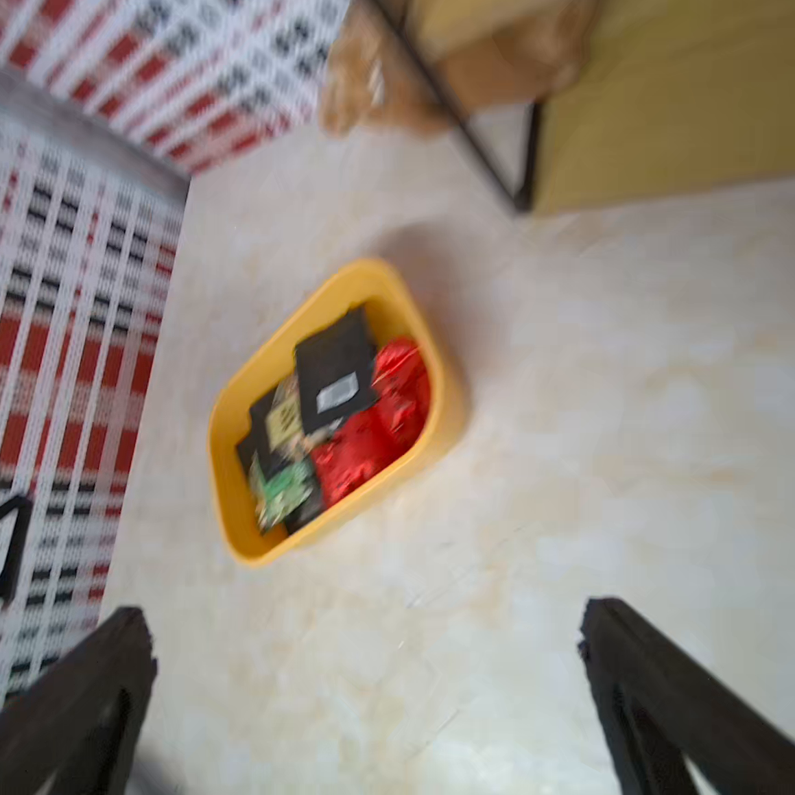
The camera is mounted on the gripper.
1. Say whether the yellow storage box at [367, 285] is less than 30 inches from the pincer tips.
yes
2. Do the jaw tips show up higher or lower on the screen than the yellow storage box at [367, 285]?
lower
